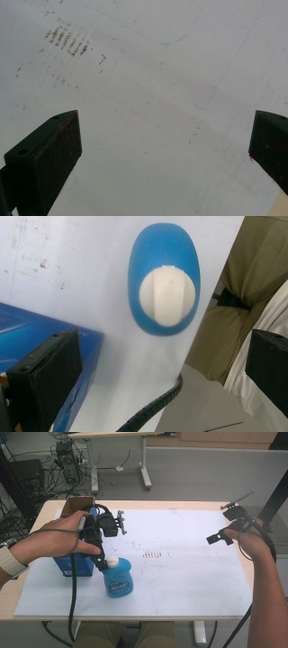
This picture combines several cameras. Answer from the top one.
How far into the scene is the spot at pixel (101, 43), counting from the camera, in centimeters? No need to be exact. Answer in a sentence.
Answer: It's 31 cm away.
Estimate depth: the spot at pixel (176, 42). (in centimeters) No need to be exact. Tell me briefly.
Answer: Approximately 30 cm.
Depth to the spot at pixel (70, 28), please. (in centimeters) No need to be exact. Tell me briefly.
Answer: Close to 32 cm.
The spot at pixel (59, 152) is how far from the camera, in centimeters? No need to be exact. Answer in a sentence.
Answer: The spot at pixel (59, 152) sits about 8 cm away.
depth from camera for the spot at pixel (73, 26)
(in centimeters) No need to be exact. Tell me briefly.
Answer: 32 cm.
In this picture, how far from the camera is the spot at pixel (130, 69), in centimeters? No need to be exact. Answer in a sentence.
Answer: The spot at pixel (130, 69) sits about 30 cm away.
What depth does the camera see the spot at pixel (93, 29) at, in centimeters? No need to be exact. Answer in a sentence.
Answer: The depth is 32 cm.
